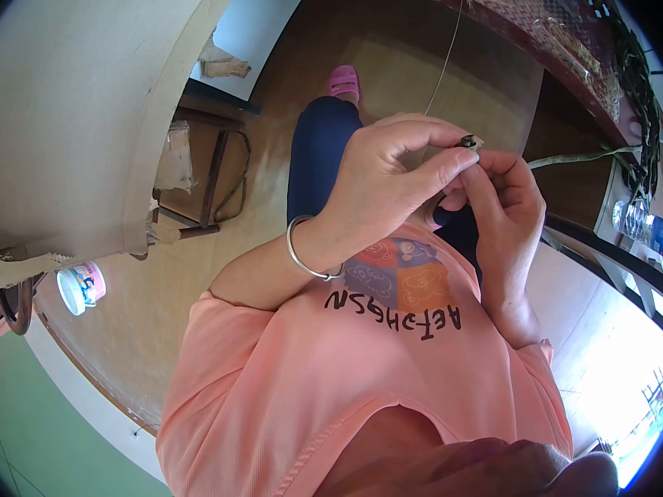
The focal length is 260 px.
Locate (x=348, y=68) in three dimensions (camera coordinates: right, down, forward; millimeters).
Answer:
(64, -574, 662)

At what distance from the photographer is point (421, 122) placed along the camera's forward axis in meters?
0.14

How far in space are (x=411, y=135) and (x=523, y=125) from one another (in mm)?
880

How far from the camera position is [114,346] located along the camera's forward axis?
4.836 ft

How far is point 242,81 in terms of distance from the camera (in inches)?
20.73

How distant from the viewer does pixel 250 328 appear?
9.32 inches

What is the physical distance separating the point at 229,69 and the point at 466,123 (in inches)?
27.71

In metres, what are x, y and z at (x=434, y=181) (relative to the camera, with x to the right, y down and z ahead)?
(0.063, -0.040, 0.142)

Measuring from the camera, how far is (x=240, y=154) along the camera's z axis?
0.81 m

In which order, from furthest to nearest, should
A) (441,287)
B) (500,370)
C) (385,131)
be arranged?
(441,287)
(500,370)
(385,131)

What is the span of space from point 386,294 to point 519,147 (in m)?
0.79

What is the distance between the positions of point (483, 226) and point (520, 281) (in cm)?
5.9

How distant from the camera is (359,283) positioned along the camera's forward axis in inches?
10.34

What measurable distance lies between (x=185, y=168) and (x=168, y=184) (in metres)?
0.05

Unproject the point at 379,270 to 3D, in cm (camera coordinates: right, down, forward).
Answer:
(5.7, 2.6, 29.6)

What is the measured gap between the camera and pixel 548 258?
0.81 m

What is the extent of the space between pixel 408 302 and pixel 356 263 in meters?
0.08

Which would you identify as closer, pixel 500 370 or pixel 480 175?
pixel 480 175

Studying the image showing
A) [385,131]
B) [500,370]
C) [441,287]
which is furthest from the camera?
[441,287]

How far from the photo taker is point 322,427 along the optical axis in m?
0.15

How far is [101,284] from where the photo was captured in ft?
3.80

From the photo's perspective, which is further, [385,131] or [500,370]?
[500,370]
